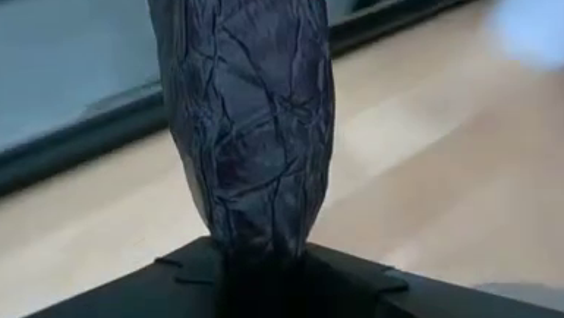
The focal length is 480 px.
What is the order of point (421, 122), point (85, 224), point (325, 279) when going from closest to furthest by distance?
point (325, 279) → point (85, 224) → point (421, 122)

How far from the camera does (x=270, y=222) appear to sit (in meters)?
0.086

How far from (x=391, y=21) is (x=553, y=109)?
16.1cm

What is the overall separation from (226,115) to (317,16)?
0.081 ft

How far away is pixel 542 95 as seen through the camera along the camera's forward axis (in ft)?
1.506

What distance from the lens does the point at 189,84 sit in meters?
0.083

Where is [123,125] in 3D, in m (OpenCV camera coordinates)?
(-0.098, -0.021, 0.286)

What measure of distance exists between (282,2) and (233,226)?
0.132 ft

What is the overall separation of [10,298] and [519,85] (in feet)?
1.449

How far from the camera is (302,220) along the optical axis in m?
0.088

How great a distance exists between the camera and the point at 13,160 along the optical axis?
24.7 cm

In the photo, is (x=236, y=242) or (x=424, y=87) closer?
(x=236, y=242)

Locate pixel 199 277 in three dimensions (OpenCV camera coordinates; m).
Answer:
(-0.012, 0.018, 0.069)

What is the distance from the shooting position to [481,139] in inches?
15.60

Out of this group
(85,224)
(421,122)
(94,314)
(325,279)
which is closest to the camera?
(94,314)

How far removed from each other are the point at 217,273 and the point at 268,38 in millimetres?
41

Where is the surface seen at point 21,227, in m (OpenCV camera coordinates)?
(-0.141, 0.037, 0.239)

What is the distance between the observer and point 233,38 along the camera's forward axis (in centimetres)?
8.1

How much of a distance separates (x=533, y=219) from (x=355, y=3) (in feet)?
0.747

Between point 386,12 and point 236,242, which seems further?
point 386,12

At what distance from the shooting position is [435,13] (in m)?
0.485

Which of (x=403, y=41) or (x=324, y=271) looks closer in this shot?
(x=324, y=271)

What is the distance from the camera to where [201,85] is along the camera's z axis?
8.2cm
